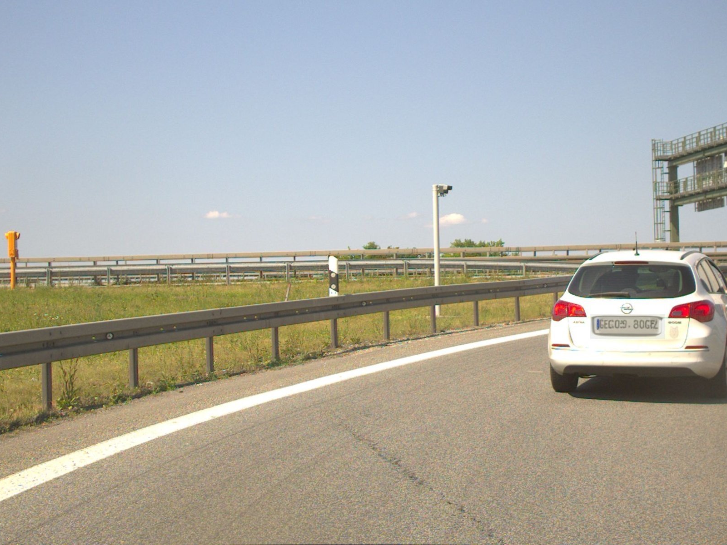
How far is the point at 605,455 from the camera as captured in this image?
11.6 m

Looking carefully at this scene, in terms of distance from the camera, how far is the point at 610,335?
47.7 ft

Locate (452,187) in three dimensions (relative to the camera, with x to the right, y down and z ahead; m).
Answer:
(1.72, -1.63, 30.28)

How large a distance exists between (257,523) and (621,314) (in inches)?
274

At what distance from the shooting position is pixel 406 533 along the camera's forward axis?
823 centimetres

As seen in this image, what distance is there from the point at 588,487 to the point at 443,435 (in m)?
2.68

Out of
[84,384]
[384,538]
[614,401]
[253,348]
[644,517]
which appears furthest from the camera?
[253,348]

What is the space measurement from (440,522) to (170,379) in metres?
8.63

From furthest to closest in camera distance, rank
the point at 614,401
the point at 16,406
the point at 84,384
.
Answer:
the point at 84,384 → the point at 614,401 → the point at 16,406

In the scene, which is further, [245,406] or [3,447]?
[245,406]

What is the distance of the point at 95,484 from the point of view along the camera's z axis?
965cm

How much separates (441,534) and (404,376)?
914 cm

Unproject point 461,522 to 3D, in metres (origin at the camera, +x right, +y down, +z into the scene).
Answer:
(0.55, 1.39, 8.74)

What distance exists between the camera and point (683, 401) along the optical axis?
1551 centimetres

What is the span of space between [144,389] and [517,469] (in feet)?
18.5

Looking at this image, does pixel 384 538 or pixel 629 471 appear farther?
pixel 629 471

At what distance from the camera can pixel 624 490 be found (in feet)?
32.6

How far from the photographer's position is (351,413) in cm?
1402

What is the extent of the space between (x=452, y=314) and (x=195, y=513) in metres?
21.3

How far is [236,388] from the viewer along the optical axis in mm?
15851

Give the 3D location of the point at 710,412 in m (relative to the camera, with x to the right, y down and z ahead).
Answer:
(3.21, 1.29, 14.46)

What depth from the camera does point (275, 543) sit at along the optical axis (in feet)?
26.1

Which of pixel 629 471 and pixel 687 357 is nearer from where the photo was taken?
pixel 629 471
